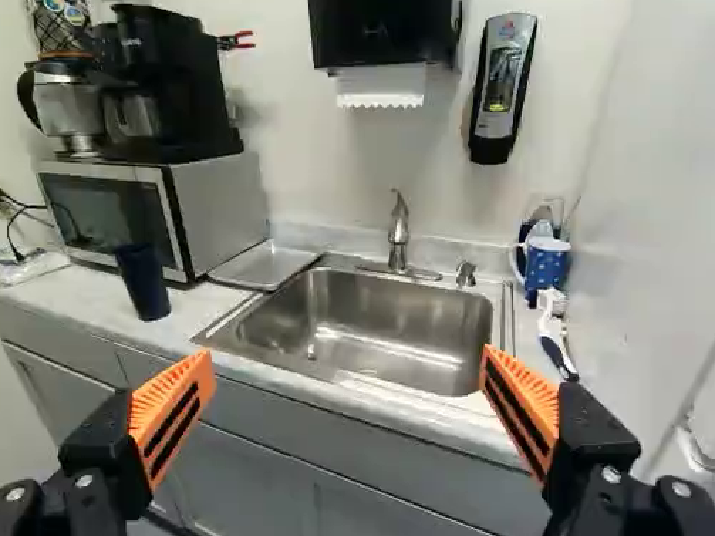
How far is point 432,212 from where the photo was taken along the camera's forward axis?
0.962 meters

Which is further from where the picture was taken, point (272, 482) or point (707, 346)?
point (272, 482)

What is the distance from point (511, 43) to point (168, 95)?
0.772 meters

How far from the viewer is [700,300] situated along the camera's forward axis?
0.289 metres

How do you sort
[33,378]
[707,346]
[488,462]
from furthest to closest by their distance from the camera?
1. [33,378]
2. [488,462]
3. [707,346]

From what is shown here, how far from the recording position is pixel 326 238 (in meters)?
1.077

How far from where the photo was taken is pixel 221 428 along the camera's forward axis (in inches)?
27.31

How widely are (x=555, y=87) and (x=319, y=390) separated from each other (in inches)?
31.63

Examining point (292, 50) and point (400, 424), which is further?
point (292, 50)

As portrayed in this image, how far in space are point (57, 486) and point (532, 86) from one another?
37.61 inches

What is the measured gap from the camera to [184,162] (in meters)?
0.818

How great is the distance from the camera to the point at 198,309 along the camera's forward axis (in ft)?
2.557

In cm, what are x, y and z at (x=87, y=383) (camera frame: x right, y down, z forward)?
(-69.0, 29.4, 82.5)

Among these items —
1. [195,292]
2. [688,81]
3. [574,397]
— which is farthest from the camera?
[195,292]

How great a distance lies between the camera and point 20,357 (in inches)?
36.44

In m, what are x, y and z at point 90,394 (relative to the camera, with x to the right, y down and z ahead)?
(-0.698, 0.331, 0.843)

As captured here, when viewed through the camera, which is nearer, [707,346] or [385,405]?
[707,346]

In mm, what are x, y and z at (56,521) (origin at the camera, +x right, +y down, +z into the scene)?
(-91, 77, 94)

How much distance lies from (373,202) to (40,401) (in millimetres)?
1199

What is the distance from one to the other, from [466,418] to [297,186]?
2.715 ft

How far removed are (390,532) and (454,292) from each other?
529 mm

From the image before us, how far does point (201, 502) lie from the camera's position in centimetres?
85.1

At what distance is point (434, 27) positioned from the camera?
62.9 centimetres
